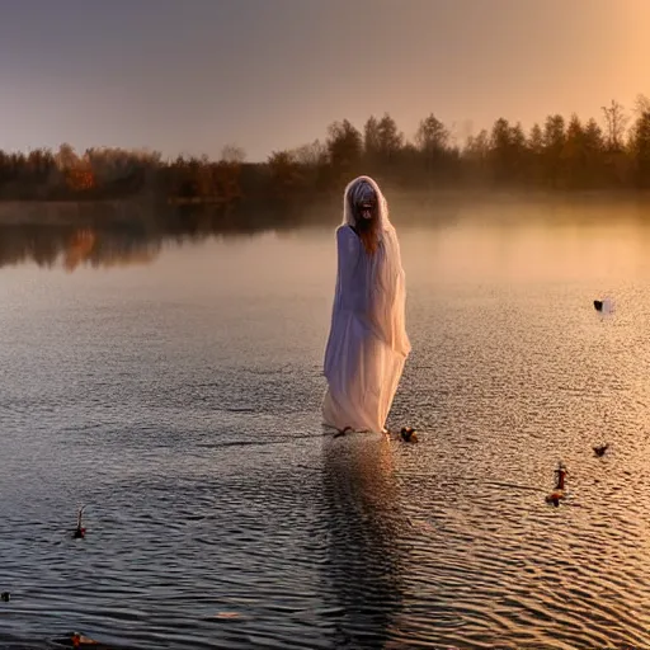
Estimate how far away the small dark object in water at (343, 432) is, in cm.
1068.0
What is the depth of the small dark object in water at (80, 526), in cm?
775.4
